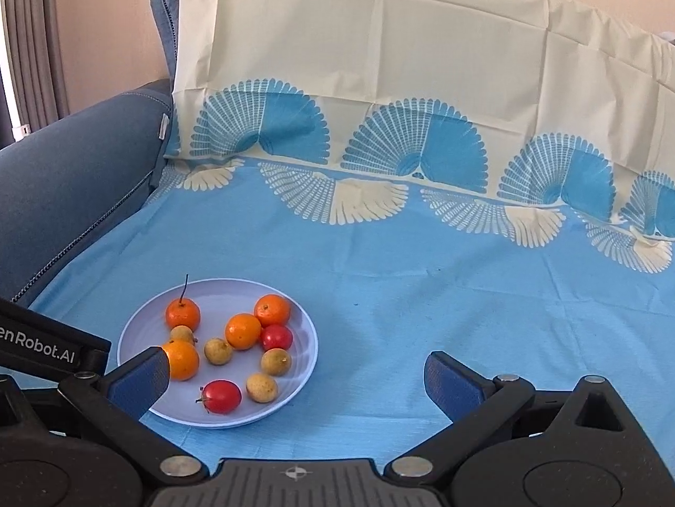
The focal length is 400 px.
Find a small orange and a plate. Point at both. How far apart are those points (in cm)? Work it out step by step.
Small orange: pixel (242, 328), depth ≈ 36.8 cm
Plate: pixel (224, 297), depth ≈ 43.1 cm
Difference in the image plane ≈ 3.7 cm
Depth difference = 43.1 - 36.8 = 6.3 cm
Distance = √(difference in the image plane² + depth difference²) = √(3.7² + 6.3²) = 7.3 cm
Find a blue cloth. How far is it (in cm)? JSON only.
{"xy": [394, 290], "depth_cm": 45.6}
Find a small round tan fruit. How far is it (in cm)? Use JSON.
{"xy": [218, 349], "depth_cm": 35.2}
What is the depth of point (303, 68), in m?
0.628
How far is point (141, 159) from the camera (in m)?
0.625
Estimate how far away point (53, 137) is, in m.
0.481
